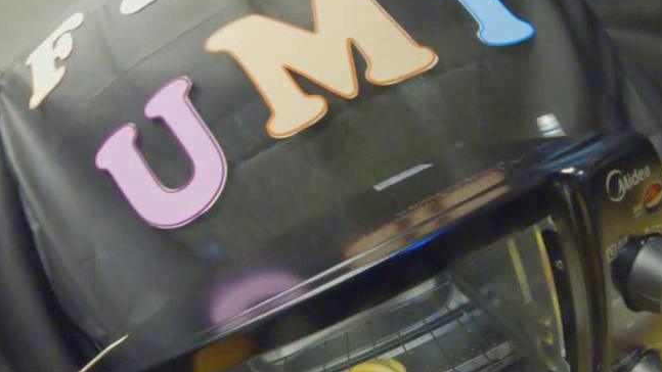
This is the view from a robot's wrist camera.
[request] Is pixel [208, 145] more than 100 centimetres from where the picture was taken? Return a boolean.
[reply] false
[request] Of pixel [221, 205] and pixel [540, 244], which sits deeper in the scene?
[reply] pixel [221, 205]
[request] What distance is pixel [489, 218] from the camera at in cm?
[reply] 9.8 centimetres
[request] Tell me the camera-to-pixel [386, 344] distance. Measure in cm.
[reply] 30.0 centimetres
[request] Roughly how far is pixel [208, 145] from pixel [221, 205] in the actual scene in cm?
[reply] 14.8 centimetres
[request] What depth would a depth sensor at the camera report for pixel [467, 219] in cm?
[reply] 9.8 centimetres
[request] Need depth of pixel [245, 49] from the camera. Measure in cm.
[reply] 63.5 centimetres
